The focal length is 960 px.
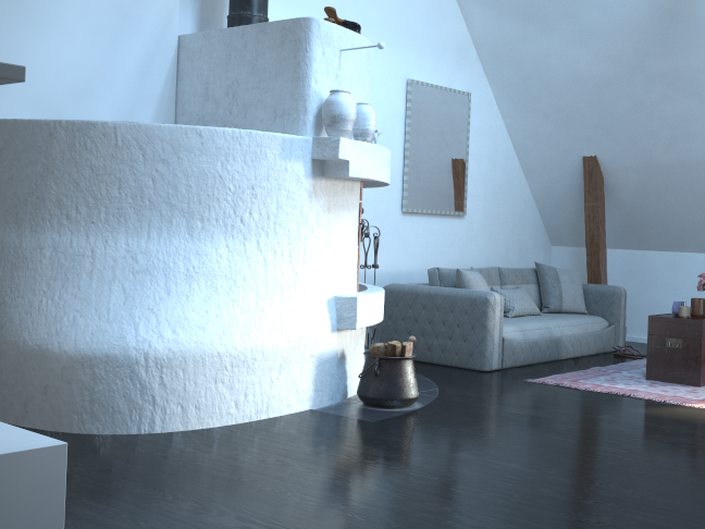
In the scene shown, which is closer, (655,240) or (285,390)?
(285,390)

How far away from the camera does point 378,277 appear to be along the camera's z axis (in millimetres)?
8402

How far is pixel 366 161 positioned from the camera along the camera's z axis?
5.87m

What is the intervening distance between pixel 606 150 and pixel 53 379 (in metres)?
6.18

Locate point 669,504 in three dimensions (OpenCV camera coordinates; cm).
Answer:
(129, 97, 394)

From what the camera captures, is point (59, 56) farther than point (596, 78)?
No

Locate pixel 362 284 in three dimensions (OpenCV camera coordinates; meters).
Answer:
(0.08, 0.15, 7.05)

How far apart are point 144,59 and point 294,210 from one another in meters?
1.55

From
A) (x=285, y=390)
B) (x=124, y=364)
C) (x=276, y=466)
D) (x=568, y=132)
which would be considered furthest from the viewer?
(x=568, y=132)

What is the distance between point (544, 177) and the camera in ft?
32.8

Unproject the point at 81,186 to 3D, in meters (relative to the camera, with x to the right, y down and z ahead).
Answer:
(-1.46, -0.42, 5.21)

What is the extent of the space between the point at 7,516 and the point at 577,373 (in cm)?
576

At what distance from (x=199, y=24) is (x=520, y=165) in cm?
440

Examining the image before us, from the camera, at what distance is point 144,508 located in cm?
362

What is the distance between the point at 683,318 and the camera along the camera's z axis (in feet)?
23.7

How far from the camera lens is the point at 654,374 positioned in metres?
7.31

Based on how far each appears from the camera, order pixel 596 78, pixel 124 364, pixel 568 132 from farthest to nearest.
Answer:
pixel 568 132
pixel 596 78
pixel 124 364

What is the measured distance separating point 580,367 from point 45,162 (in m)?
4.63

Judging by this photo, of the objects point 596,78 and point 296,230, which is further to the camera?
point 596,78

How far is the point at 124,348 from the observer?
4.84 m

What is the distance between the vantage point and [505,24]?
351 inches

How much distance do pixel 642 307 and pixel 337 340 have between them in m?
5.06

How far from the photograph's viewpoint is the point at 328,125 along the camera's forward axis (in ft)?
18.6
